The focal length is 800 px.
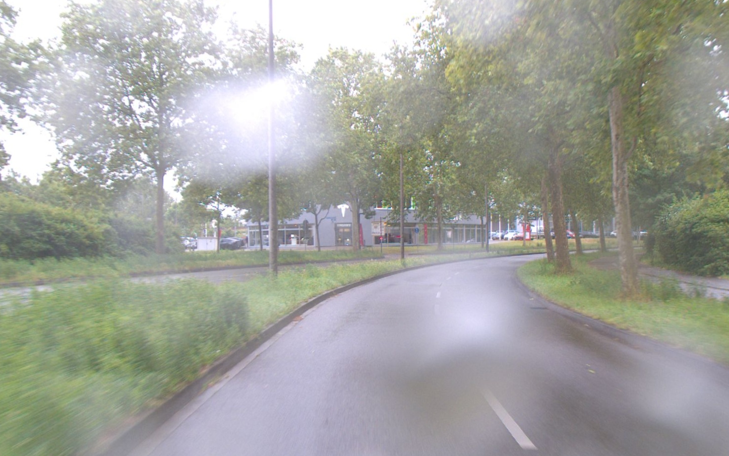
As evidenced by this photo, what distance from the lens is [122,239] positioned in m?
54.9

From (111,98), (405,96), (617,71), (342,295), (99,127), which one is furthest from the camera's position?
(111,98)

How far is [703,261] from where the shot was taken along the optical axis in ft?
114

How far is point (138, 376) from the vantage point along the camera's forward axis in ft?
23.9

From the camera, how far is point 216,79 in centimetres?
3795

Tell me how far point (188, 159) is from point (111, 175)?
140 inches

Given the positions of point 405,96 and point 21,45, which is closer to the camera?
point 21,45

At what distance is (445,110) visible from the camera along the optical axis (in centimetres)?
3554

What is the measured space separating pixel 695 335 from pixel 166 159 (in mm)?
31558

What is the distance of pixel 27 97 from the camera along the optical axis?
27298 millimetres

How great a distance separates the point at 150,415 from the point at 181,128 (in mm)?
39867

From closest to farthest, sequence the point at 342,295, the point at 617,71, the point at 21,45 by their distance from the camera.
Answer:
the point at 617,71 → the point at 342,295 → the point at 21,45

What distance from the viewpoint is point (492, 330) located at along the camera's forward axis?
48.4ft

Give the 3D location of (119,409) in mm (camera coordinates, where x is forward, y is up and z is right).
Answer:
(6046, -1306, -1857)

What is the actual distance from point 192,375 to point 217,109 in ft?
103

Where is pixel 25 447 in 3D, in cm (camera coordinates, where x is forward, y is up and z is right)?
(473, -124, -201)

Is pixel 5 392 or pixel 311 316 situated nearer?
pixel 5 392

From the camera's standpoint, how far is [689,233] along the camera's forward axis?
3674 centimetres

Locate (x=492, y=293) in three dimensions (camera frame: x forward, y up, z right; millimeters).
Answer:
(27194, -2133, 4355)

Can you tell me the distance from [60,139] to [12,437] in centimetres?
3452

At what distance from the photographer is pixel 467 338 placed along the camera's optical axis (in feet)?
44.9

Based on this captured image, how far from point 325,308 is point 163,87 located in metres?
22.8

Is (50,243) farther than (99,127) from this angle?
Yes
